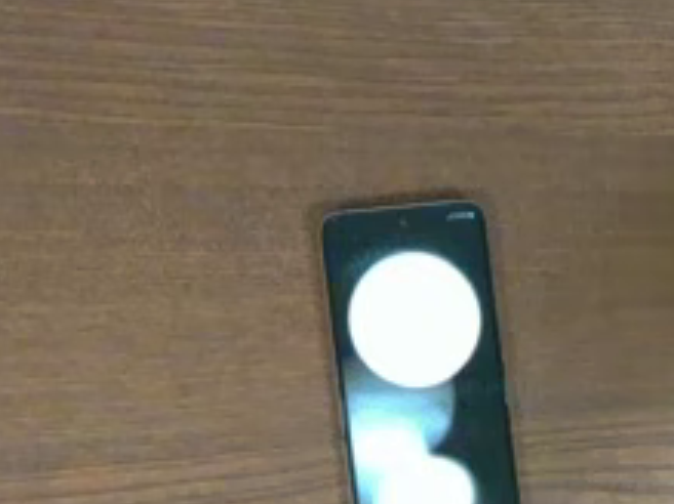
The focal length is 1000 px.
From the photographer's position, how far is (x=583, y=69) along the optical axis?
1.472 ft

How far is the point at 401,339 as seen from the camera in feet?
1.364

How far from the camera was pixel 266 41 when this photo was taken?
0.430 m

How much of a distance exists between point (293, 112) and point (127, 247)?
89mm

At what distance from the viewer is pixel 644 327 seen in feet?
1.434

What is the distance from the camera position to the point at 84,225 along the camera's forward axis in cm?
41.0

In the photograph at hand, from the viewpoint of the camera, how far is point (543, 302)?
0.432 meters

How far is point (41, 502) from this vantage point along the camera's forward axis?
394mm

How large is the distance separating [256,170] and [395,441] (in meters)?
0.126

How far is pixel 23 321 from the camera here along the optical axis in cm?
40.2

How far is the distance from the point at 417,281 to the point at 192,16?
5.69 inches

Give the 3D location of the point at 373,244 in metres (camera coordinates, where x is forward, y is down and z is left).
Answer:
(0.419, -0.003, -0.016)

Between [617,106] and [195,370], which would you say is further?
[617,106]

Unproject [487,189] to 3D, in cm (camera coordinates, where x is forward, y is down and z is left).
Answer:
(43.5, -2.7, -6.7)

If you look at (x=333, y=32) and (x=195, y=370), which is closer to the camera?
(x=195, y=370)

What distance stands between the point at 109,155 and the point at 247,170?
55 mm

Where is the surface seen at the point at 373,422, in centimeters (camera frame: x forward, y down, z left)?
(41.0, 7.0, -1.6)

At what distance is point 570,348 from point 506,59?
0.131 m

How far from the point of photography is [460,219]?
0.426 meters

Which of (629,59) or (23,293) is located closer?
(23,293)

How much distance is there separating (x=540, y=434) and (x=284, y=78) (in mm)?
187
